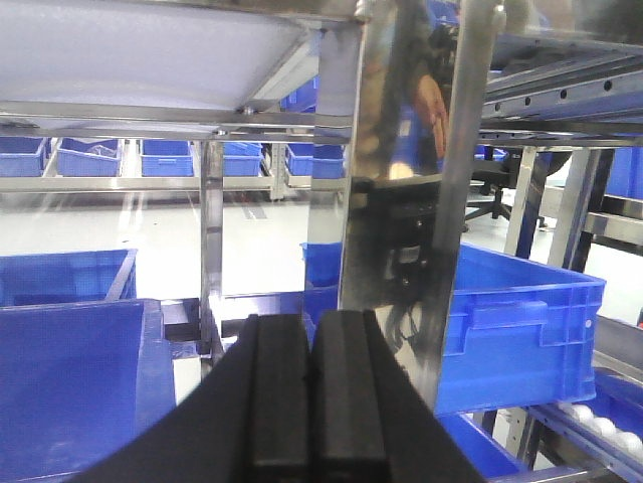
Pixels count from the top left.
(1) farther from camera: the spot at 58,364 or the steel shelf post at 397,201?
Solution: The spot at 58,364.
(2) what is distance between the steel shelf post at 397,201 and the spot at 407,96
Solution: Roughly 3.9 centimetres.
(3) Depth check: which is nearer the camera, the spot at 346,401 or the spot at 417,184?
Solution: The spot at 346,401.
